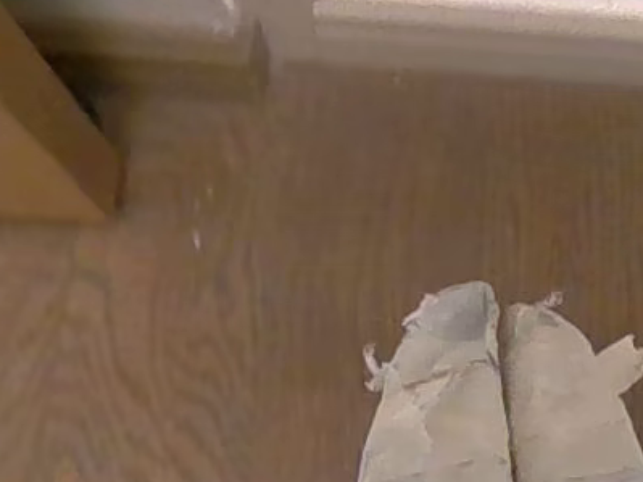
Can you estimate how far pixel x=5, y=369 is from pixel x=566, y=192? [cm]
36.6 centimeters

How far does pixel x=216, y=68 lie from the point of view of this shot? [cm]
67.0 centimeters

Calculate the distance from pixel x=560, y=297 to pixel x=324, y=91. [cm]
20.2 centimeters

Please report the distance between the lens and pixel x=195, y=121. [cm]
69.6 centimeters

